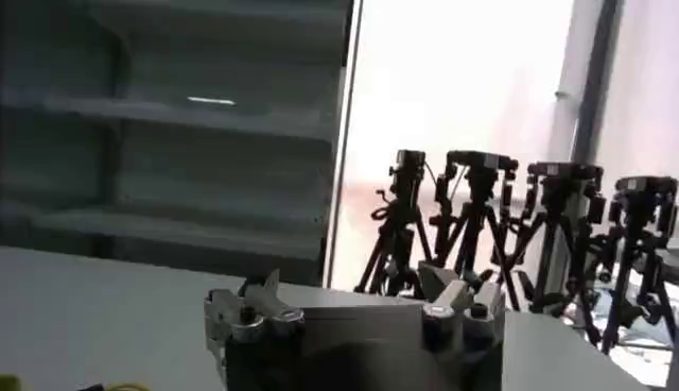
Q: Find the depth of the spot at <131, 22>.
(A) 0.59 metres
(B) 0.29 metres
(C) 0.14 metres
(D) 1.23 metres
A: D
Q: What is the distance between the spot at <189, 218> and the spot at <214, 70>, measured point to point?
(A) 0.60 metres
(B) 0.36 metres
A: A
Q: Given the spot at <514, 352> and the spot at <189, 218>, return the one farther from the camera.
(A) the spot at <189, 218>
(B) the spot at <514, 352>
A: A
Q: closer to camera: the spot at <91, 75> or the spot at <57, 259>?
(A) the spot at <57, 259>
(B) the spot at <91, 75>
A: A
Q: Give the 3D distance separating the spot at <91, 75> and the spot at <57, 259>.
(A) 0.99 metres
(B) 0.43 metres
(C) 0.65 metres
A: A
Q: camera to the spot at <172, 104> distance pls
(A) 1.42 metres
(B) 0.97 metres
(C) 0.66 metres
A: A
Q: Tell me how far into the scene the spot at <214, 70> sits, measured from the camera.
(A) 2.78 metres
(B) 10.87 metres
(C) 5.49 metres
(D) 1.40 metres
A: D
